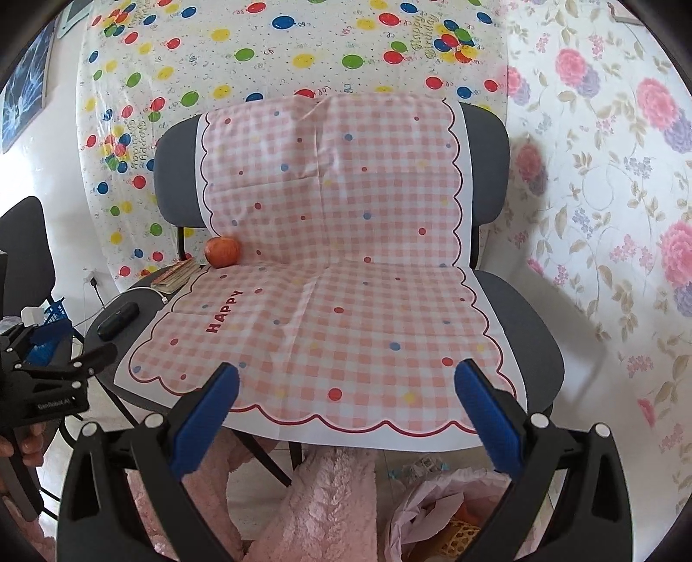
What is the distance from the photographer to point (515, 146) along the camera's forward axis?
1.902 ft

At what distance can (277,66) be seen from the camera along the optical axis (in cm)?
46.5

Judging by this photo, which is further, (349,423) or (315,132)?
(315,132)

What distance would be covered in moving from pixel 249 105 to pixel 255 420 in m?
0.577

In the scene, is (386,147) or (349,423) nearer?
(349,423)

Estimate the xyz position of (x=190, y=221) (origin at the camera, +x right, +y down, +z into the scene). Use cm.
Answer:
(-36.9, -16.8, 54.6)

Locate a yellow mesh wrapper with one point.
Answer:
(459, 534)

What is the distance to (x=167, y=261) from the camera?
2.443 feet

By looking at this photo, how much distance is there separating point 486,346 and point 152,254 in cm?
95.4

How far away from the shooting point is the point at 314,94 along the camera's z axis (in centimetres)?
52.5

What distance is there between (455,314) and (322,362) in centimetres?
22.3

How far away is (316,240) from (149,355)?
1.285ft

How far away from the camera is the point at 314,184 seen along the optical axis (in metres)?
0.482

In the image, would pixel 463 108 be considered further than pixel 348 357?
Yes

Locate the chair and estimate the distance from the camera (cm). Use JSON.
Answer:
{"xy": [528, 329], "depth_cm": 34.6}

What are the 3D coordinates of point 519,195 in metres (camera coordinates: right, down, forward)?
(0.509, -0.283, 0.622)

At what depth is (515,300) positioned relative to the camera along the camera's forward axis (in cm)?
41.1

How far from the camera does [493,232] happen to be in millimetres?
787

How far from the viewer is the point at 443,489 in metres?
0.345
